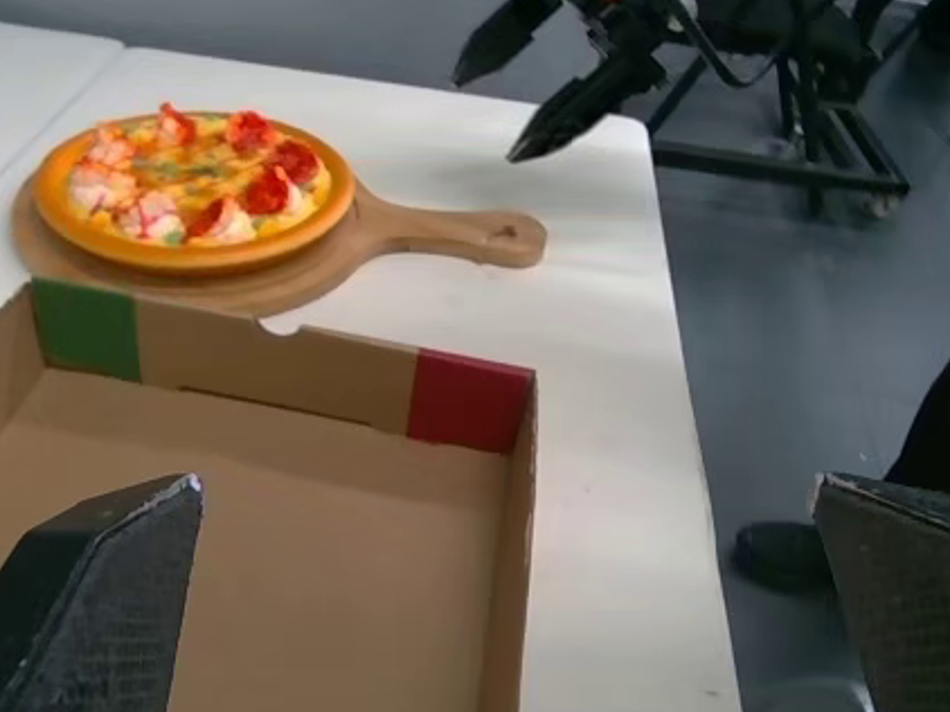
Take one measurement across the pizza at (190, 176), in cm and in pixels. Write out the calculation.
Actual size: about 12.9 cm
Edge pixels: (71, 165), (331, 190)
Size in pixels = sqrt((331 - 71)^2 + (190 - 165)^2) = 261 px
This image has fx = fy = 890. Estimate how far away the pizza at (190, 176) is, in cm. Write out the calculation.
Distance = focal length * actual size / size in pixels = 890 * 12.9 / 261 = 44.0 cm
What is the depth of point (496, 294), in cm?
46.0
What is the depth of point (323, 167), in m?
0.47
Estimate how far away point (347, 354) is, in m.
0.36
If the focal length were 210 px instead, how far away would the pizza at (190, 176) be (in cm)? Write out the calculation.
Distance = focal length * actual size / size in pixels = 210 * 12.9 / 261 = 10.4 cm
